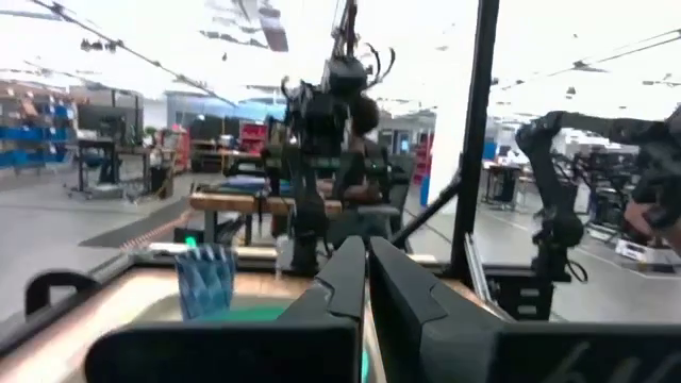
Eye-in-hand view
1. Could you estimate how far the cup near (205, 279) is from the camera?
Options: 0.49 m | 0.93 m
0.49 m
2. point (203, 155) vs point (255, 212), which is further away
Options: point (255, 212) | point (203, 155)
point (203, 155)
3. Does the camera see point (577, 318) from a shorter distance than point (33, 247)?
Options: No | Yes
Yes
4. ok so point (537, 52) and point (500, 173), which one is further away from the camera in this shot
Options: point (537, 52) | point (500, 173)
point (500, 173)
